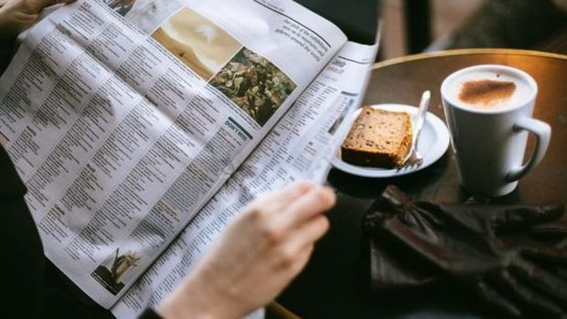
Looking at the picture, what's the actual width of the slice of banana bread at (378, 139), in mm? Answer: About 89 mm.
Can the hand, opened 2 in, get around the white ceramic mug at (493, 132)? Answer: no
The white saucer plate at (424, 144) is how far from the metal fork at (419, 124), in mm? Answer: 26 mm
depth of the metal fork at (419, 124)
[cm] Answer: Maybe 117.9 cm.
